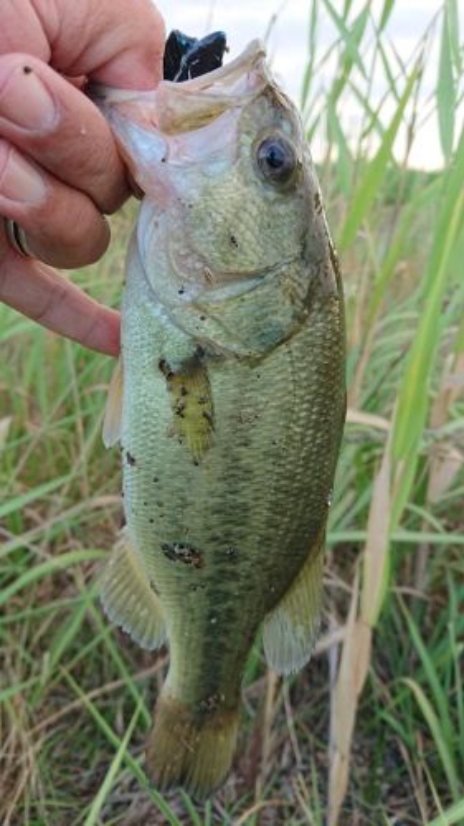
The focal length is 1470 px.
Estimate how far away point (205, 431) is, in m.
0.502
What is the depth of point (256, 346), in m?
0.500
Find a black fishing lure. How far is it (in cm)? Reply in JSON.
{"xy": [192, 55], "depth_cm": 49.7}
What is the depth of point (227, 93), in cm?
50.3
